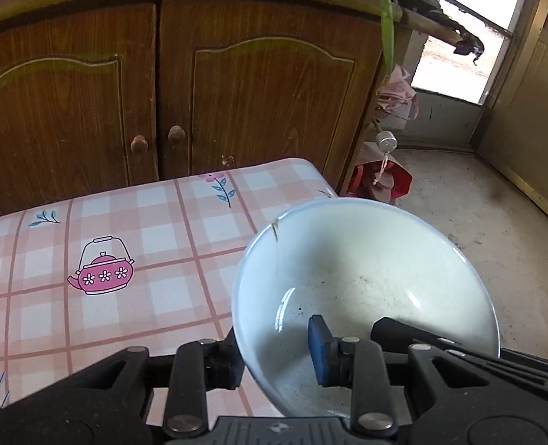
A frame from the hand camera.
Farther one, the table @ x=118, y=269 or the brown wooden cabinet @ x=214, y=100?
brown wooden cabinet
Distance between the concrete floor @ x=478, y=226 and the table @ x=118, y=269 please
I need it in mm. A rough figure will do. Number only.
1398
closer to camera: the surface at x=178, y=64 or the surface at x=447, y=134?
surface at x=178, y=64
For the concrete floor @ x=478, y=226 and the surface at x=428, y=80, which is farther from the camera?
surface at x=428, y=80
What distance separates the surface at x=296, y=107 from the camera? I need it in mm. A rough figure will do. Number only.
525
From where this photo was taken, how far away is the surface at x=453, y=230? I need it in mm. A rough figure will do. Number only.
1145
